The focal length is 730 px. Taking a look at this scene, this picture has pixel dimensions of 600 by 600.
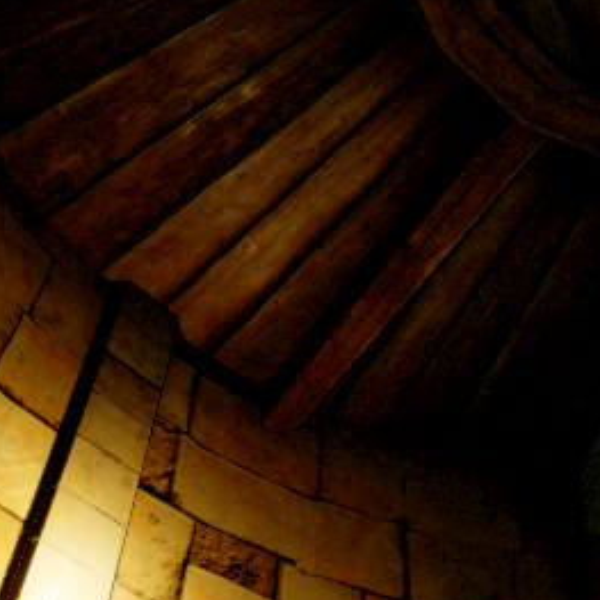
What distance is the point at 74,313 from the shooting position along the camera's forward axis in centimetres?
458

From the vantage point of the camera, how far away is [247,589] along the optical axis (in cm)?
421

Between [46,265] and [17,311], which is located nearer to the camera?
[17,311]

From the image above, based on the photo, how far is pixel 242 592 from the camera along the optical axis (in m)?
4.18

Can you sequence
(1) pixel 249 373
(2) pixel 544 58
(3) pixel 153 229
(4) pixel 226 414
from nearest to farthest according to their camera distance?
(2) pixel 544 58 → (3) pixel 153 229 → (4) pixel 226 414 → (1) pixel 249 373

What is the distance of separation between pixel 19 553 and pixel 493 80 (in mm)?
3142

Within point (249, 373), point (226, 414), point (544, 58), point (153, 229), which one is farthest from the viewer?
point (249, 373)

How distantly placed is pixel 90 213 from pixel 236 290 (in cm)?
112

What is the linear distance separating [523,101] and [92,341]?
267 centimetres

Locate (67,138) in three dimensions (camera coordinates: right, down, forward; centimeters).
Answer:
(-144, -99, 447)

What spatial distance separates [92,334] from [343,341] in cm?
161

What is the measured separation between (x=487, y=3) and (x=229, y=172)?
1.62 m

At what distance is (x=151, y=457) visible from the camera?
4392 mm

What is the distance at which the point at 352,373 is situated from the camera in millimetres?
5531

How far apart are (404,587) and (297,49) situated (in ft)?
10.8

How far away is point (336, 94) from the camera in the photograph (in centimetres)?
435

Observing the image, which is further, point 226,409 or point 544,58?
point 226,409

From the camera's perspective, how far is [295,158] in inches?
180

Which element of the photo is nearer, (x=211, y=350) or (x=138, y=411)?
(x=138, y=411)

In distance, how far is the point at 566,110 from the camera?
3.93 m

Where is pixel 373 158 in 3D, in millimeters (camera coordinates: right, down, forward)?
(366, -782, 4568)

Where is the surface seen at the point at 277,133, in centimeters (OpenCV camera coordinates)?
(-17, -94, 447)

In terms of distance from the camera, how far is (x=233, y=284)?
16.7 ft
